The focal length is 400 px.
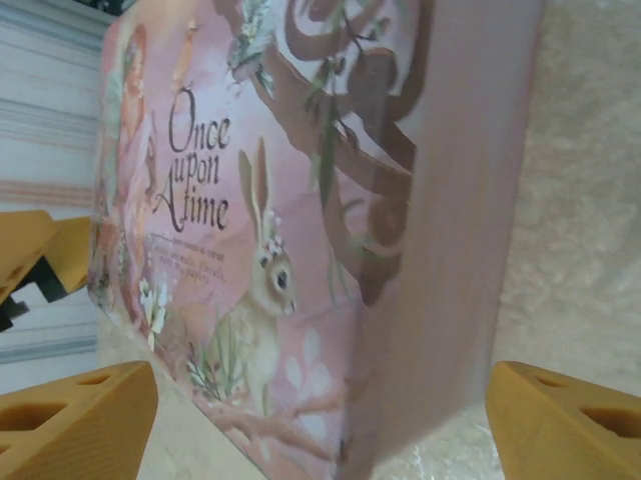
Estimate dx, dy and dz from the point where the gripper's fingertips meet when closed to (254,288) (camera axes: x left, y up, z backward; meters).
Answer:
(0.020, 0.018, -0.027)

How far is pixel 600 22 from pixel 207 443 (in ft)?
1.16

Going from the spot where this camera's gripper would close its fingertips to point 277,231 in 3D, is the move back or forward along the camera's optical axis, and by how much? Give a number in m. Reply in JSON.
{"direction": "forward", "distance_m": 0.019}

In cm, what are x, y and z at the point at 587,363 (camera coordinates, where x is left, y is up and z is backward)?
(-9.0, -4.2, -13.0)

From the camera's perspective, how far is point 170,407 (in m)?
0.37

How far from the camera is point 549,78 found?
0.14m

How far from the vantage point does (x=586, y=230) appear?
0.13m

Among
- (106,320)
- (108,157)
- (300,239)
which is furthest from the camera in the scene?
(106,320)

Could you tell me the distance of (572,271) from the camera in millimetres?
134

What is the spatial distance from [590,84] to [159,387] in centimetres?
41.4

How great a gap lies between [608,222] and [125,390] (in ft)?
0.48

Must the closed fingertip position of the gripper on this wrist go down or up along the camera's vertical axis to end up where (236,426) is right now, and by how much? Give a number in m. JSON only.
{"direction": "down", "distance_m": 0.026}

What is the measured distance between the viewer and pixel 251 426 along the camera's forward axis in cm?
11.8

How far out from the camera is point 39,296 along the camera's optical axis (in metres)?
0.56

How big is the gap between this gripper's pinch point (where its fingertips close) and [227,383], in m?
0.05

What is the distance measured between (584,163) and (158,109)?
179 millimetres

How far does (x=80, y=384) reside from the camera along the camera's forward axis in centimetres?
7.9

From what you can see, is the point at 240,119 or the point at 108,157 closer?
the point at 240,119

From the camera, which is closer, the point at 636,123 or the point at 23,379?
the point at 636,123

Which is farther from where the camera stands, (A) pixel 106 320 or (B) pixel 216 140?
(A) pixel 106 320

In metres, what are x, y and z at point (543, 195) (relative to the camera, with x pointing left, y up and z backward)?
(-0.081, 0.015, -0.141)

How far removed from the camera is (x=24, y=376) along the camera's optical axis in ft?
1.84

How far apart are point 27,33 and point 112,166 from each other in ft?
1.49

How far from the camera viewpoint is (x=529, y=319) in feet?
0.47

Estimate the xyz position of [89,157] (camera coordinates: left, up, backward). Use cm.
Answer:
(34.5, 12.1, -59.2)

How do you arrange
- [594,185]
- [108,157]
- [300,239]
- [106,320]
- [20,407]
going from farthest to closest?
[106,320] → [108,157] → [594,185] → [300,239] → [20,407]

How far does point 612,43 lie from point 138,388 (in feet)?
0.56
